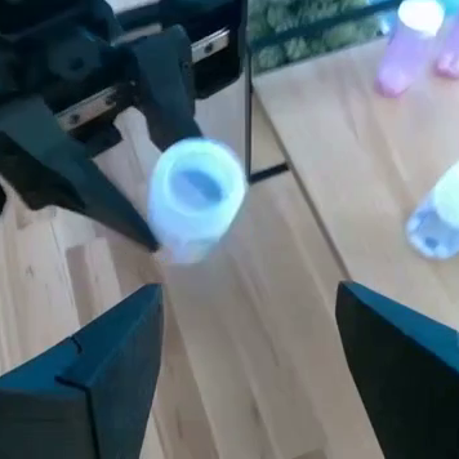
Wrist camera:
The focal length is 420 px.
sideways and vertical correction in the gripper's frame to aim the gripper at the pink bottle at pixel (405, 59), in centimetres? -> Shift 11.1 cm right and 6.3 cm up.
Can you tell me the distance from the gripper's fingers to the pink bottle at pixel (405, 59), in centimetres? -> 23.3 cm, roughly.
